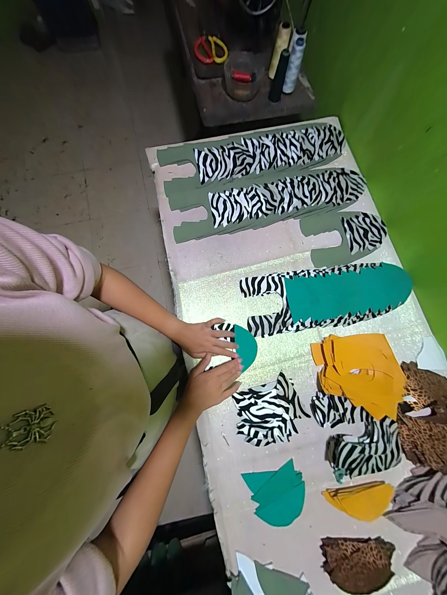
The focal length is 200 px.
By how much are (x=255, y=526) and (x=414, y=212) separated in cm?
81.9

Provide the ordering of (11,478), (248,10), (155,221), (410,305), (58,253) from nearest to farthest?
1. (11,478)
2. (58,253)
3. (410,305)
4. (248,10)
5. (155,221)

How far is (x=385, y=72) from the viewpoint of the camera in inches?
19.44

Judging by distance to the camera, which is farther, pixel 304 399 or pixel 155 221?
pixel 155 221

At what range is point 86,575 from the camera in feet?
0.654

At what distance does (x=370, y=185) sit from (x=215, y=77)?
61.7 cm

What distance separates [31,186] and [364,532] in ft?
7.143

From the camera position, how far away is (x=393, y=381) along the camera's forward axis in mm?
434

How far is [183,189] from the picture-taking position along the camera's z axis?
22.48 inches

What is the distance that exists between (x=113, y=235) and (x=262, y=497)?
4.869ft

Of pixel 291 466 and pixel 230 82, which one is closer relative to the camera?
pixel 291 466

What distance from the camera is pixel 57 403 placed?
180mm

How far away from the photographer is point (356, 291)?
1.659 feet

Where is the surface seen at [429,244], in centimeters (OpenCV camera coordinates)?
(52.7, -13.5, 50.5)

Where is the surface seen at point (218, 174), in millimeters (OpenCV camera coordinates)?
(-16, -360, 574)

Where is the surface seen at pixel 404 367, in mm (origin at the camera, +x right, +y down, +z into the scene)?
(437, 169, 475)

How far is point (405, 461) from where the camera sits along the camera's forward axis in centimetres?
43.6

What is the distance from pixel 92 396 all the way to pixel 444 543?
698 mm

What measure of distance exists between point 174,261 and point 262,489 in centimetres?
56.6

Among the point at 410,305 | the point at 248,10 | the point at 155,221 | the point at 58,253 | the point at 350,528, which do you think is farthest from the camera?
the point at 155,221

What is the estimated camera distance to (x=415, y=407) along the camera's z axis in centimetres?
43.3

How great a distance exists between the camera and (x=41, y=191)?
51.67 inches

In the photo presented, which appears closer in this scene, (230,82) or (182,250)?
(182,250)
